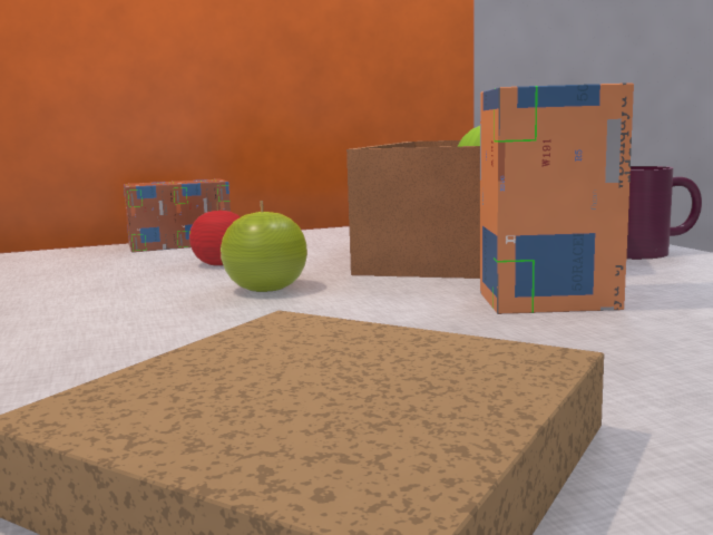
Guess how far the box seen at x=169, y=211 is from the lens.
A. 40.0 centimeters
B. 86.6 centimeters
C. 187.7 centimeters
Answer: B
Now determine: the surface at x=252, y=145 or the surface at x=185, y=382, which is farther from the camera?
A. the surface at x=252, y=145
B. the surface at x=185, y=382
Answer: A
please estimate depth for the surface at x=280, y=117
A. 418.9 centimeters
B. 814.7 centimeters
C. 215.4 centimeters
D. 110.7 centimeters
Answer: D
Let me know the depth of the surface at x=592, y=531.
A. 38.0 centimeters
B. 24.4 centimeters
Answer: B
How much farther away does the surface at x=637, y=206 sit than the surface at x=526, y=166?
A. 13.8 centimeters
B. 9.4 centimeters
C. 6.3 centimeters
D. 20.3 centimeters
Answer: D
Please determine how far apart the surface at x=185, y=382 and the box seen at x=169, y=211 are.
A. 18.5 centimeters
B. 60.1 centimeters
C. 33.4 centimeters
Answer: B
